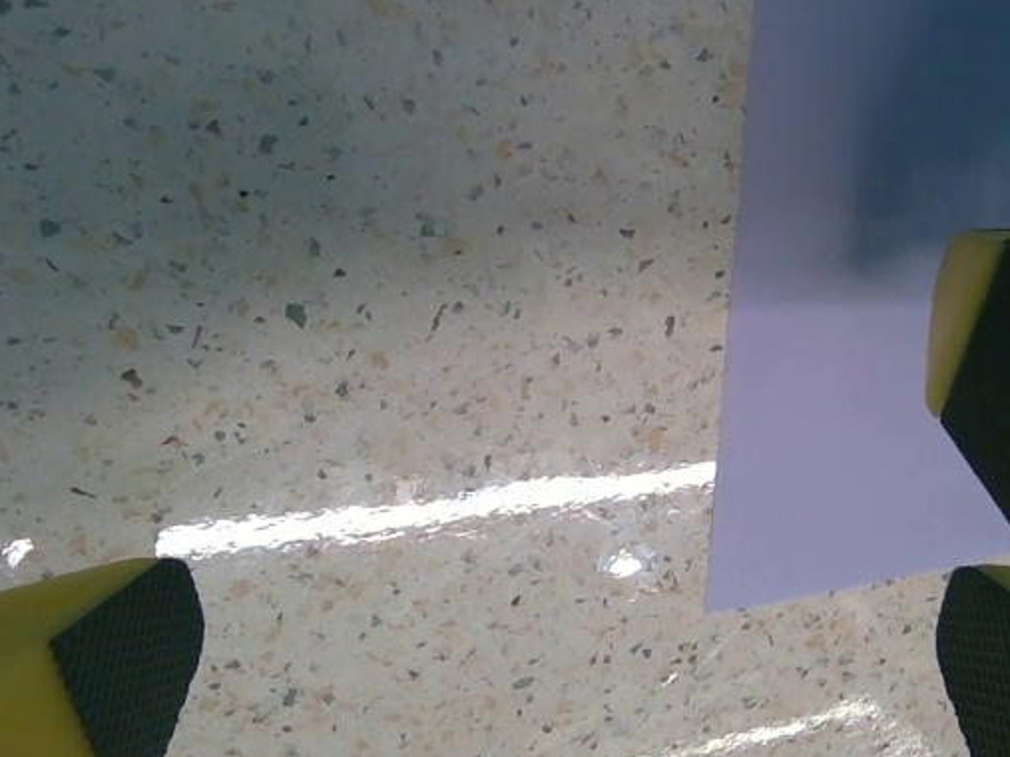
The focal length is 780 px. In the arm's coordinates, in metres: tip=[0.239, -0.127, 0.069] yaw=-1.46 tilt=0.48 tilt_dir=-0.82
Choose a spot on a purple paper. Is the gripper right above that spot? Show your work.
Purple paper: pixel (975, 48)
Going straight down, the gripper lands at: (446, 438)
Offset right in the image ≈ 0.123 m
Offset up in the image ≈ 0.077 m
Image right, in the arm's axes = (cos(yaw), sin(yaw)) = (cos(-1.46), sin(-1.46)) = (0.111, -0.994)
Image up, in the arm's axes = (-sin(yaw), cos(yaw)) = (0.994, 0.111)
Move = offset right · image right + offset up · image up = 0.123 · (0.111, -0.994) + 0.077 · (0.994, 0.111) = (0.090, -0.114) m
Target = tip + move = (0.239, -0.127) + (0.090, -0.114) = (0.329, -0.241) m
Length of the move = √(0.090² + (-0.114)²) = 0.145 m
Lined up (within 0.02 m)? 0.145 ≥ 0.02, so no
